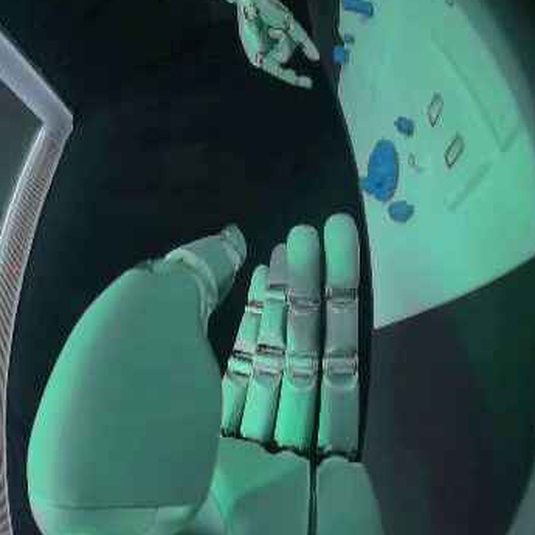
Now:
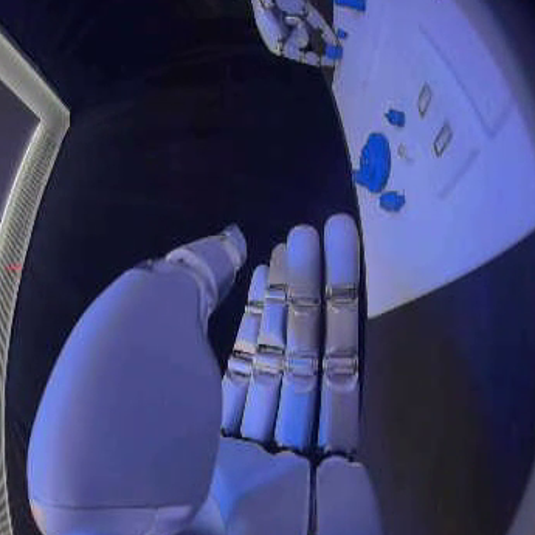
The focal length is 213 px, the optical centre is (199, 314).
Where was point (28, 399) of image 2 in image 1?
[29, 402]
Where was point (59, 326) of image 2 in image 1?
[61, 329]
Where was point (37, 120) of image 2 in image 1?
[40, 122]
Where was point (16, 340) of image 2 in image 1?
[17, 342]
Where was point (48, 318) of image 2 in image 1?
[50, 321]
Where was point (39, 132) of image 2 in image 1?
[42, 135]
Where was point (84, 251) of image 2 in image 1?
[86, 255]
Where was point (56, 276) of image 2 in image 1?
[58, 279]
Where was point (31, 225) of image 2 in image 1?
[34, 227]
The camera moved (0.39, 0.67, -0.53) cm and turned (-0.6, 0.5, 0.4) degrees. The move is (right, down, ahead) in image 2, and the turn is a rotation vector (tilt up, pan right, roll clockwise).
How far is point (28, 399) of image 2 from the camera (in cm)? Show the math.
In image 1: (29, 402)
Lens distortion: too large to triangulate
Depth: about 87.6 cm
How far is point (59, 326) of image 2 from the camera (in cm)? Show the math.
In image 1: (61, 329)
Lens distortion: too large to triangulate
Depth: about 86.6 cm
